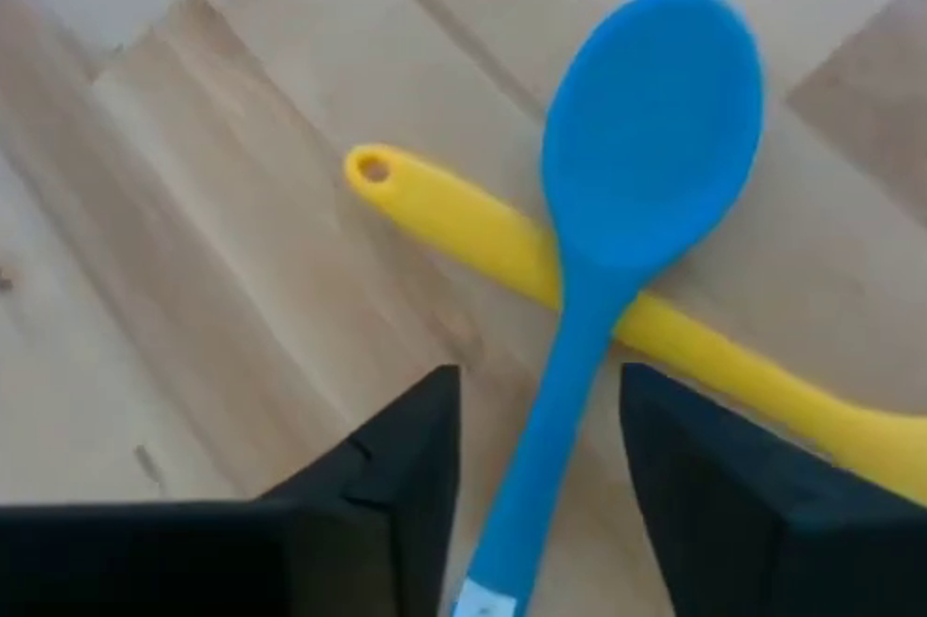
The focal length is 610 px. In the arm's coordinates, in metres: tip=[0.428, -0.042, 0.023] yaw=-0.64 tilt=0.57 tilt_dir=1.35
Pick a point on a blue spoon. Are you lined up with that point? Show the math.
Blue spoon: at (638, 152)
Going straight down, the gripper lands at: (560, 391)
Gap right in the picture ≈ 0.018 m
Gap up in the picture ≈ 0.048 m
Picture right, in the arm's axes = (cos(yaw), sin(yaw)) = (cos(-0.64), sin(-0.64)) = (0.802, -0.597)
Picture up, in the arm's axes = (-sin(yaw), cos(yaw)) = (0.597, 0.802)
Move = gap right × picture right + gap up × picture up = 0.018 × (0.802, -0.597) + 0.048 × (0.597, 0.802) = (0.043, 0.028) m
Goal = tip + move = (0.428, -0.042) + (0.043, 0.028) = (0.471, -0.014) m
Length of the move = √(0.043² + 0.028²) = 0.051 m
Lined up (within 0.02 m)? 0.051 ≥ 0.02, so no
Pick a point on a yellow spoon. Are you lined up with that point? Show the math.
Yellow spoon: at (507, 253)
Going straight down, the gripper lands at: (560, 391)
Gap right in the picture ≈ -0.013 m
Gap up in the picture ≈ 0.030 m
Picture right, in the arm's axes = (cos(yaw), sin(yaw)) = (cos(-0.64), sin(-0.64)) = (0.802, -0.597)
Picture up, in the arm's axes = (-sin(yaw), cos(yaw)) = (0.597, 0.802)
Move = gap right × picture right + gap up × picture up = -0.013 × (0.802, -0.597) + 0.030 × (0.597, 0.802) = (0.007, 0.032) m
Goal = tip + move = (0.428, -0.042) + (0.007, 0.032) = (0.435, -0.010) m
Length of the move = √(0.007² + 0.032²) = 0.033 m
Lined up (within 0.02 m)? 0.033 ≥ 0.02, so no
